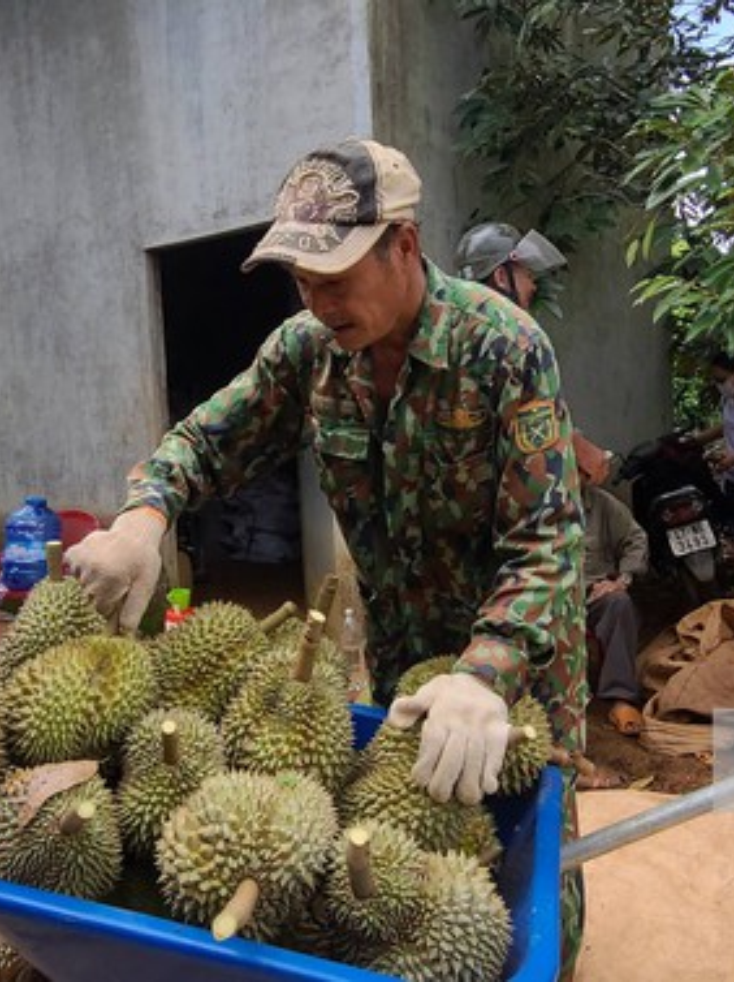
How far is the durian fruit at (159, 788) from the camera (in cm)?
117.6
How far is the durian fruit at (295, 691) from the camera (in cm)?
126.5
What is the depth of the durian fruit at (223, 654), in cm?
140.4
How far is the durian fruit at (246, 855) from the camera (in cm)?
103.3
